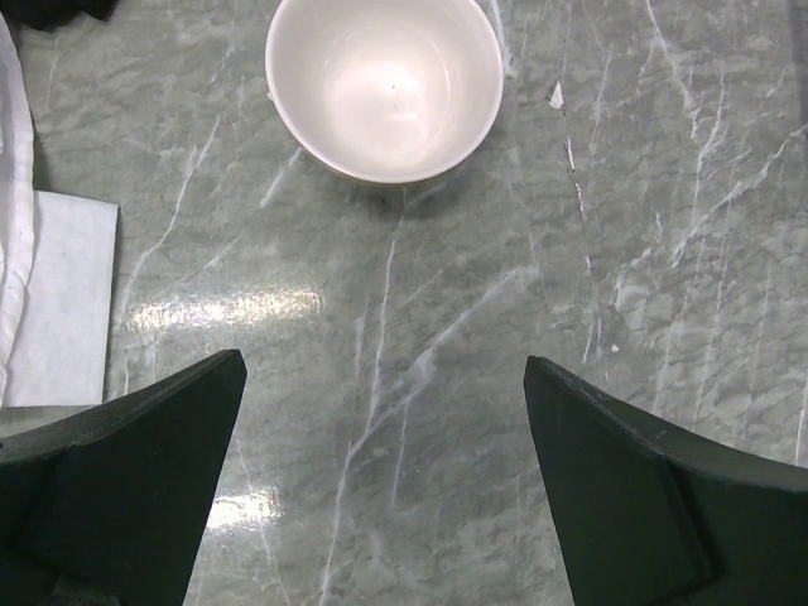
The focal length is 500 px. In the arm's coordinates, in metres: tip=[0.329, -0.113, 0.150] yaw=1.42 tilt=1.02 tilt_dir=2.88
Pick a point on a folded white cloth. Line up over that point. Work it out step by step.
Folded white cloth: at (51, 303)
Spot straight below the gripper: (354, 366)
Error right in the picture ≈ -0.155 m
Error up in the picture ≈ 0.030 m
Picture right, in the arm's axes = (cos(yaw), sin(yaw)) = (cos(1.42), sin(1.42)) = (0.150, 0.989)
Picture up, in the arm's axes = (-sin(yaw), cos(yaw)) = (-0.989, 0.150)
Move = error right × picture right + error up × picture up = -0.155 × (0.150, 0.989) + 0.030 × (-0.989, 0.150) = (-0.053, -0.149) m
New position = tip + move = (0.329, -0.113) + (-0.053, -0.149) = (0.276, -0.262) m
Length of the move = √((-0.053)² + (-0.149)²) = 0.158 m
Lined up to begin with (within 0.02 m)? 0.158 ≥ 0.02, so no
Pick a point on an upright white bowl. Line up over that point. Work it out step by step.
Upright white bowl: at (386, 83)
Spot straight below the gripper: (354, 366)
Error right in the picture ≈ 0.015 m
Error up in the picture ≈ 0.165 m
Picture right, in the arm's axes = (cos(yaw), sin(yaw)) = (cos(1.42), sin(1.42)) = (0.150, 0.989)
Picture up, in the arm's axes = (-sin(yaw), cos(yaw)) = (-0.989, 0.150)
Move = error right × picture right + error up × picture up = 0.015 × (0.150, 0.989) + 0.165 × (-0.989, 0.150) = (-0.161, 0.040) m
New position = tip + move = (0.329, -0.113) + (-0.161, 0.040) = (0.168, -0.073) m
Length of the move = √((-0.161)² + 0.040²) = 0.166 m
Lined up to begin with (within 0.02 m)? 0.166 ≥ 0.02, so no
